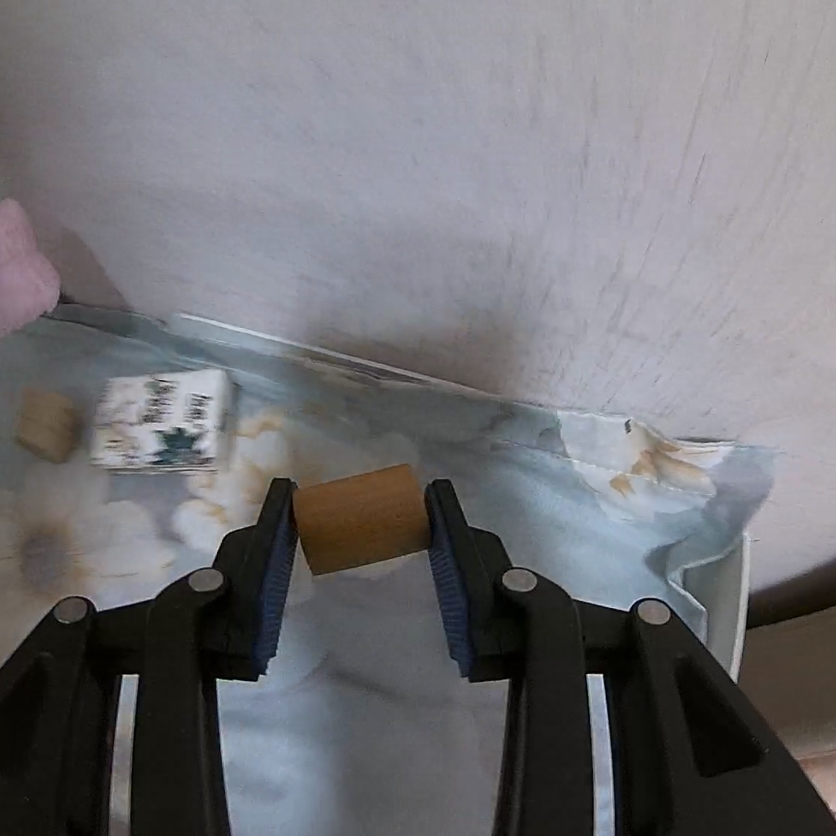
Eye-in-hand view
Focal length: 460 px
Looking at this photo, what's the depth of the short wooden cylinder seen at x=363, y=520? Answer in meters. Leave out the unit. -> 0.109
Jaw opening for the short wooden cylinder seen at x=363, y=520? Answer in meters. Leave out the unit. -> 0.032
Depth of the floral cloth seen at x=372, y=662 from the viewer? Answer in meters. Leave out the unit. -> 0.146
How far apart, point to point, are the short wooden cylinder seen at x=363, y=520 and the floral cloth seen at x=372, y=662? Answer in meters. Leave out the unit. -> 0.080
